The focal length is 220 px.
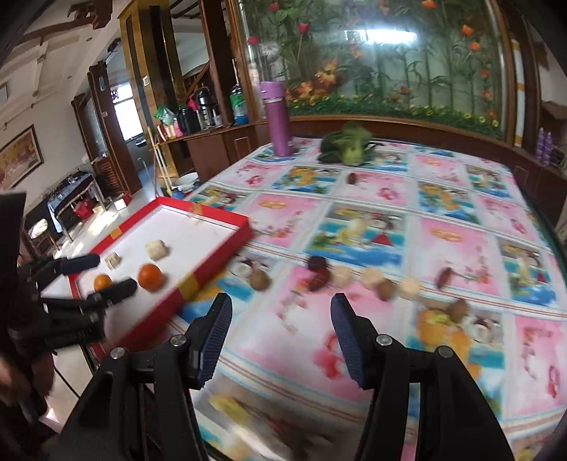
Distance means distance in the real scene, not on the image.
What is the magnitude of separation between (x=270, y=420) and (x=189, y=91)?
93.53 inches

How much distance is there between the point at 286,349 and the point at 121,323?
8.03 inches

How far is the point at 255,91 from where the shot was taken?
1.353 meters

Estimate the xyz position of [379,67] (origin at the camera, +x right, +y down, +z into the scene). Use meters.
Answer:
(0.574, -0.988, 0.961)

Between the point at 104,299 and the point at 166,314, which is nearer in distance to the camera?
the point at 104,299

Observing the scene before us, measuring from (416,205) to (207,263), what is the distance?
331 millimetres

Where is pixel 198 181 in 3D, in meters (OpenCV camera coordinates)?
(-0.746, -0.440, 1.817)

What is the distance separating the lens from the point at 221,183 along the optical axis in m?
0.493

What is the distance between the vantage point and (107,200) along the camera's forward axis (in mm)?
2954

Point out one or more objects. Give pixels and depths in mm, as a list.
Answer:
- desk (444, 227): 268 mm
- tray (215, 257): 253 mm

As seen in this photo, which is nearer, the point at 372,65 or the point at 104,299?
the point at 104,299

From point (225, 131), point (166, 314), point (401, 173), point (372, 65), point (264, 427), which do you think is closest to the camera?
point (264, 427)

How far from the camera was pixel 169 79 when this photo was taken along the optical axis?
161.0 cm

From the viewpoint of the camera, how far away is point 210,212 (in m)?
0.341

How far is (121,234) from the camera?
0.352 m

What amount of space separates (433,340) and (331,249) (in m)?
0.165

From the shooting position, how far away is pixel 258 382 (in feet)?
0.494

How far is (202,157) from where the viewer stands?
5.406 ft
